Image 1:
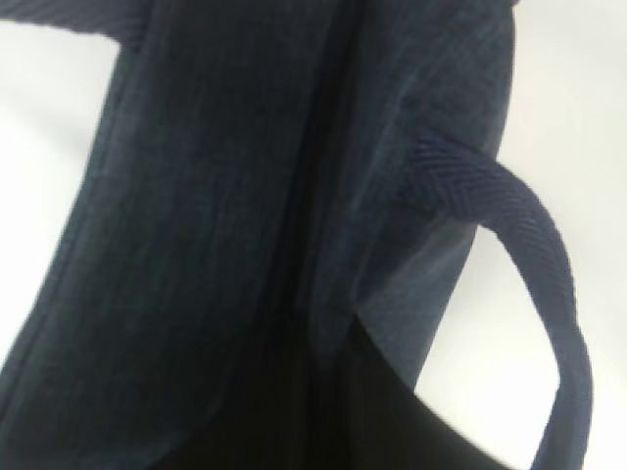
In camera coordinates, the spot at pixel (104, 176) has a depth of 10.7 centimeters.
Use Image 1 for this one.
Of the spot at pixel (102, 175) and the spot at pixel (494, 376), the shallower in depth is the spot at pixel (102, 175).
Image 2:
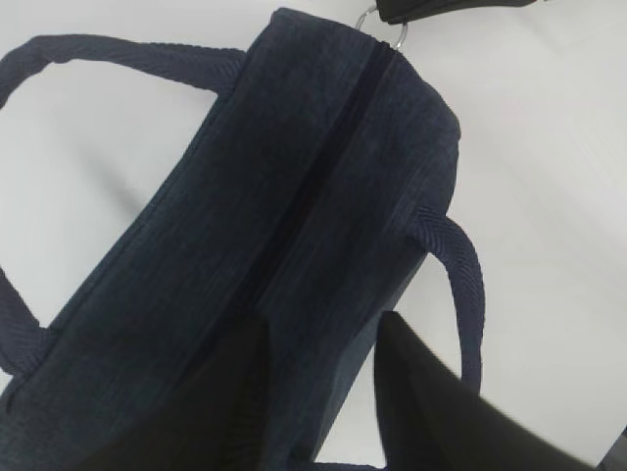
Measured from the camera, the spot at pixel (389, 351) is 9.7 centimeters away.
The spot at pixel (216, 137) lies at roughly 11.6 centimeters from the camera.
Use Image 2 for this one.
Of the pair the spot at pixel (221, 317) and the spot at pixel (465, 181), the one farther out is the spot at pixel (465, 181).
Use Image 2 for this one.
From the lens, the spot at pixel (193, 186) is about 11.6 centimeters away.
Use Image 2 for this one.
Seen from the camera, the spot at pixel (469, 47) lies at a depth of 38.1 centimeters.
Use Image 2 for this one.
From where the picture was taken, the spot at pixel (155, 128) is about 35.0 centimeters away.
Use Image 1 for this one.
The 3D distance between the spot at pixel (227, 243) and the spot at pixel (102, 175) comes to 3.3 centimeters.
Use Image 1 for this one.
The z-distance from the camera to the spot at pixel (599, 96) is 25.8 centimeters.
